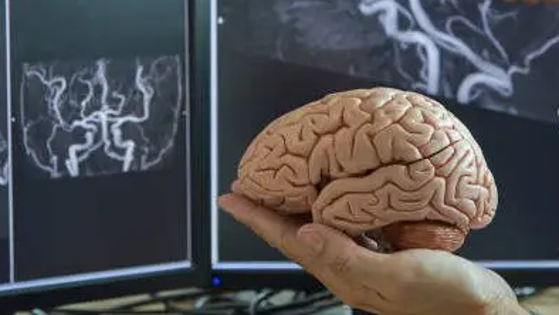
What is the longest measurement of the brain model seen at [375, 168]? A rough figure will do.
160 mm
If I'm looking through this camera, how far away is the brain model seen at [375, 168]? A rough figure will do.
950 mm
